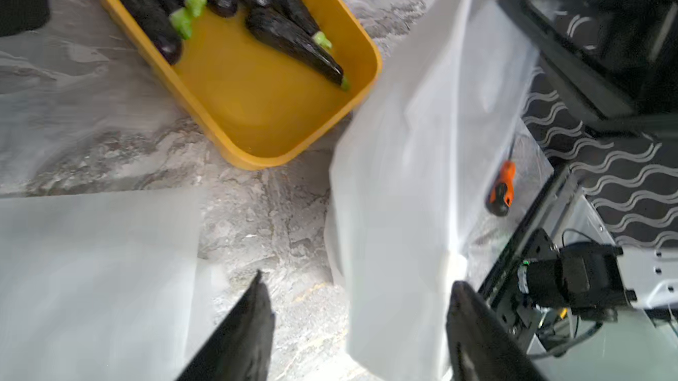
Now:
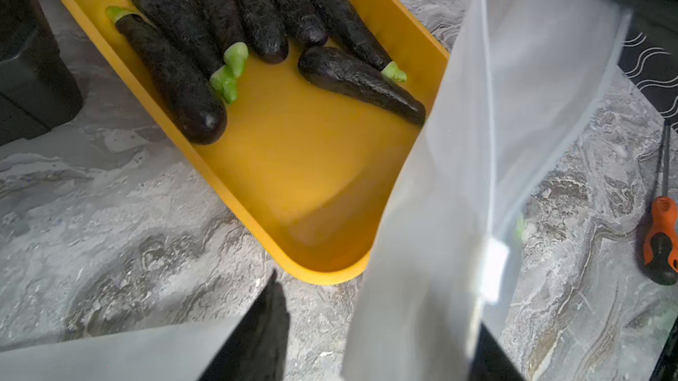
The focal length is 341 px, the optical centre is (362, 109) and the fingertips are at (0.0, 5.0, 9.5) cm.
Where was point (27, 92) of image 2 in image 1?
out of view
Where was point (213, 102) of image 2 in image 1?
[172, 34]
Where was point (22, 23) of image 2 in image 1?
out of view
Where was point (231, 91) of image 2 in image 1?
[187, 29]
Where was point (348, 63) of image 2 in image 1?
[287, 25]
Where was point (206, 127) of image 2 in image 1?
[166, 50]
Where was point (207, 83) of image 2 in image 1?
[168, 18]
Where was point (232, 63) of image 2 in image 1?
[191, 5]
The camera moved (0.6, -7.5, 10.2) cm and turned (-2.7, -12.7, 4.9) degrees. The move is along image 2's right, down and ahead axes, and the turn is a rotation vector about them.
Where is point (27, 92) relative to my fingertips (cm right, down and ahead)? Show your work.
Same point in image 1: out of view, so can't triangulate
Depth ≈ 22.9 cm
Right of the camera = (x - centre x) · depth / focal length = (27 - 362) · 22.9 / 341 = -22.5 cm
Down from the camera = (y - centre y) · depth / focal length = (92 - 109) · 22.9 / 341 = -1.1 cm
Offset = (right, down, depth) - fingertips = (-22.5, -1.1, 22.9) - (0.0, 5.0, 9.5) = (-22.5, -6.1, 13.4) cm
Would closing now pinch that exact spot? no
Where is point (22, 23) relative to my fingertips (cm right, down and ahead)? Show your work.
Same point in image 1: out of view, so can't triangulate
Depth ≈ 20.2 cm
Right of the camera ≈ -20.2 cm
Down from the camera ≈ -4.8 cm
Offset = (right, down, depth) - fingertips = (-20.2, -4.8, 20.2) - (0.0, 5.0, 9.5) = (-20.2, -9.8, 10.7) cm
Would closing now pinch that exact spot? no
